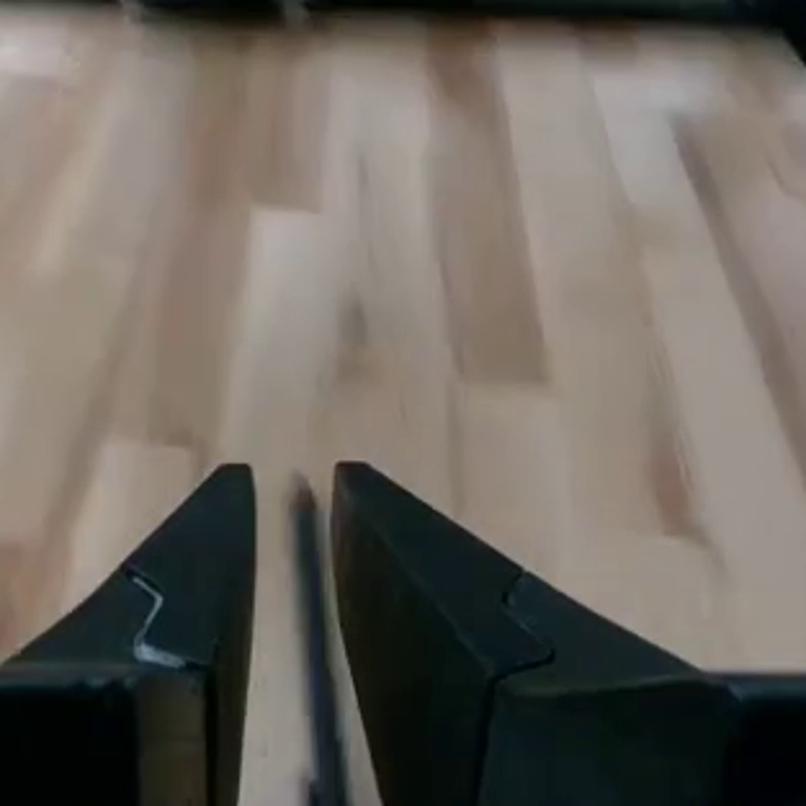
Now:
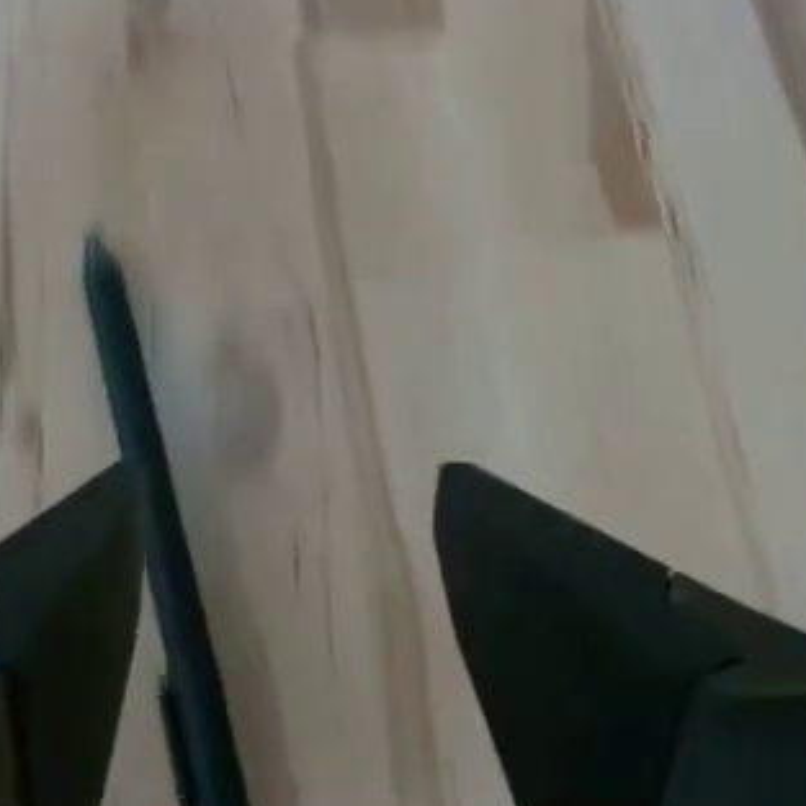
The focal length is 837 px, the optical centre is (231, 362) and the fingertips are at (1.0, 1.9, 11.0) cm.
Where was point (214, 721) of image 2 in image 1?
out of view
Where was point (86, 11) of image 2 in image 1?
[312, 345]
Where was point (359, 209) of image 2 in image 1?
[482, 498]
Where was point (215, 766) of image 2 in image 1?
out of view
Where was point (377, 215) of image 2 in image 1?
[495, 504]
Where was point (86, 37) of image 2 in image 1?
[310, 360]
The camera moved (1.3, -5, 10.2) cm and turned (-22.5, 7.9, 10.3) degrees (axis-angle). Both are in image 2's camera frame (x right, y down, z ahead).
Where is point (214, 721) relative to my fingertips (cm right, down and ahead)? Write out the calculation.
Match in image 1: out of view, so can't triangulate
Depth ≈ 17.1 cm
Right of the camera = (x - centre x) · depth / focal length = (214 - 231) · 17.1 / 837 = -0.3 cm
Down from the camera = (y - centre y) · depth / focal length = (721 - 362) · 17.1 / 837 = 7.3 cm
From the fingertips = (right, down, depth) - fingertips = (-0.3, 7.3, 17.1) - (1.0, 1.9, 11.0) = (-1.3, 5.4, 6.1) cm
If I closed now, would that point be between the fingertips? no
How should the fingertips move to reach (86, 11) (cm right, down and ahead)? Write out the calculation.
Match in image 1: (312, 345)
Lens distortion: small
With the camera's turn undone = (312, 345) rotated by (22.5, -7.9, -10.3) degrees = (161, -8)
Shift in x = 161 - 86 = 75 px
Pixels from centre = 161 - 231 = -70 px
Depth = (focal length · move right - pixels from centre · move ahead) / shift = (837 · 1.3 - (-70) · 10.2) / 75 = (1088.1 - (-714)) / 75 = 1802.1 / 75 = 24.0 cm
Right of the camera = (x - centre x) · depth / focal length = (86 - 231) · 24.0 / 837 = -4.2 cm
Down from the camera = (y - centre y) · depth / focal length = (11 - 362) · 24.0 / 837 = -10.1 cm
From the fingertips = (right, down, depth) - fingertips = (-4.2, -10.1, 24.0) - (1.0, 1.9, 11.0) = (-5.2, -12.0, 13.0) cm
If I closed now, would that point be between the fingertips? no
